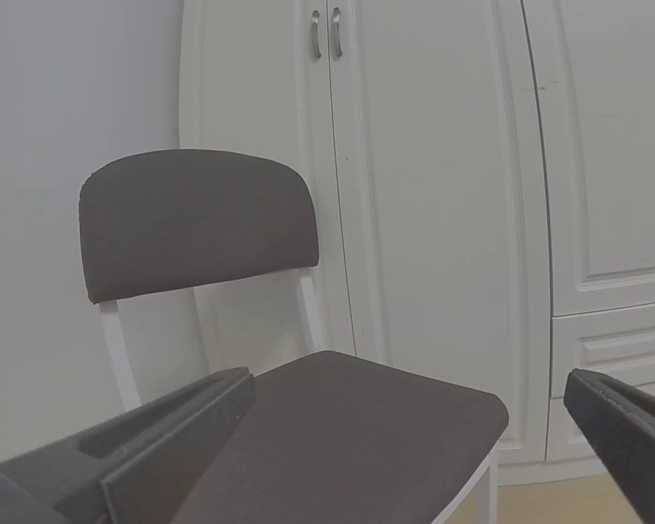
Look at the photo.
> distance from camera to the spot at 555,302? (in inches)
It's about 22.4 inches away.
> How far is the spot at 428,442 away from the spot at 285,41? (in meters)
0.756 meters
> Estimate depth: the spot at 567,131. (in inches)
That's 19.6 inches.
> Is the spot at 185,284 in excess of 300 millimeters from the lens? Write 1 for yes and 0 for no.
1
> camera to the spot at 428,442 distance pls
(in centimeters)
35.2 centimeters, roughly.
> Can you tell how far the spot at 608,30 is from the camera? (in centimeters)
I'd say 42.0 centimeters.
